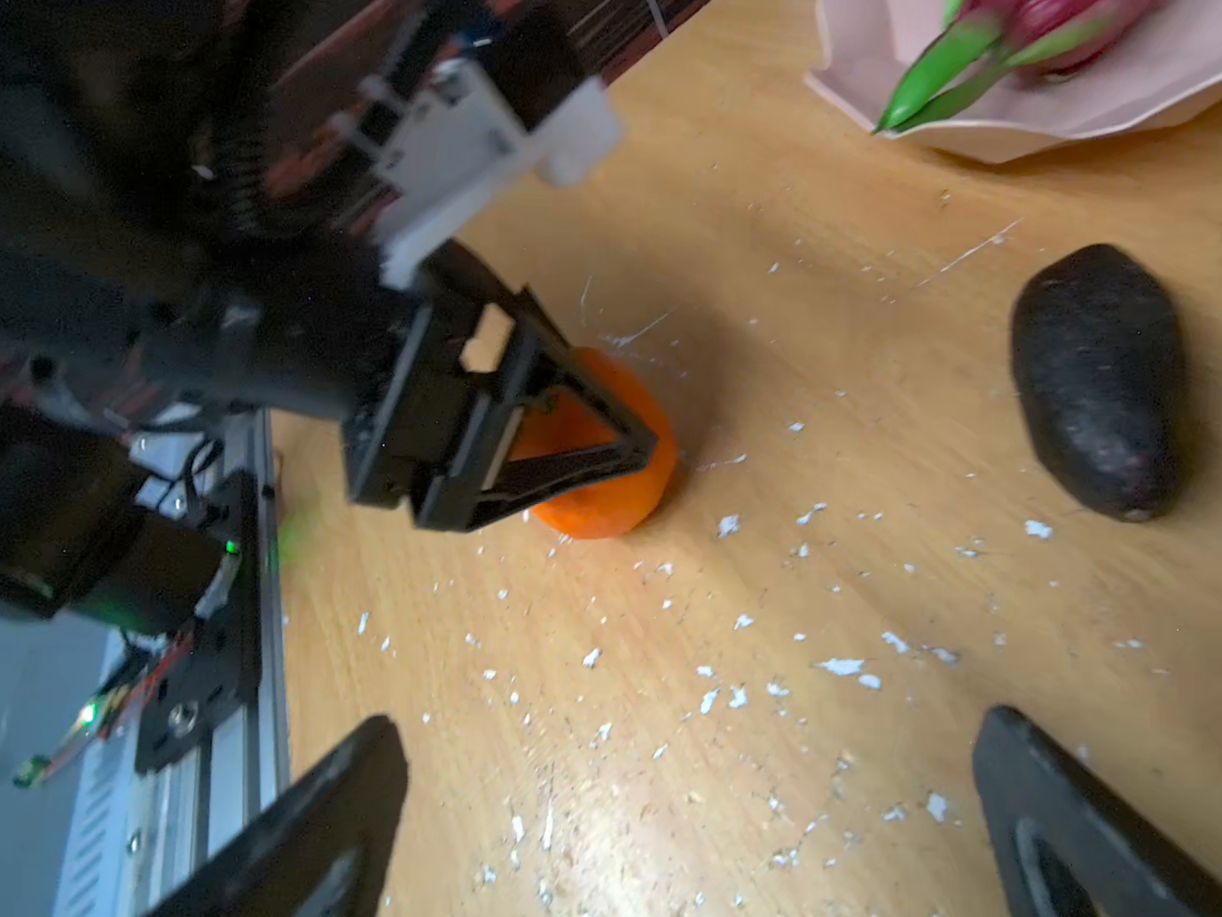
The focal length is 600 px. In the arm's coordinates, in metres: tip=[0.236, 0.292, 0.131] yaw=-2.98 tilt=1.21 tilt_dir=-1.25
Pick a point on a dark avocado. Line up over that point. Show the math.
Dark avocado: at (1094, 330)
Where the gripper would land: (835, 852)
Error right in the picture ~ 0.116 m
Error up in the picture ~ 0.122 m
Picture right, in the arm's axes = (cos(yaw), sin(yaw)) = (cos(-2.98), sin(-2.98)) = (-0.987, -0.161)
Picture up, in the arm's axes = (-sin(yaw), cos(yaw)) = (0.161, -0.987)
Move = error right * picture right + error up * picture up = 0.116 * (-0.987, -0.161) + 0.122 * (0.161, -0.987) = (-0.095, -0.139) m
Target = tip + move = (0.236, 0.292) + (-0.095, -0.139) = (0.141, 0.153) m
Distance to move = sqrt((-0.095)**2 + (-0.139)**2) = 0.168 m
Lined up already (within 0.02 m)? 0.168 >= 0.02, so no
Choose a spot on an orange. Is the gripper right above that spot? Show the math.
Orange: at (598, 511)
Where the gripper would land: (835, 852)
Error right in the picture ~ -0.070 m
Error up in the picture ~ 0.107 m
Picture right, in the arm's axes = (cos(yaw), sin(yaw)) = (cos(-2.98), sin(-2.98)) = (-0.987, -0.161)
Picture up, in the arm's axes = (-sin(yaw), cos(yaw)) = (0.161, -0.987)
Move = error right * picture right + error up * picture up = -0.070 * (-0.987, -0.161) + 0.107 * (0.161, -0.987) = (0.086, -0.094) m
Target = tip + move = (0.236, 0.292) + (0.086, -0.094) = (0.322, 0.198) m
Distance to move = sqrt(0.086**2 + (-0.094)**2) = 0.127 m
Lined up (within 0.02 m)? 0.127 >= 0.02, so no
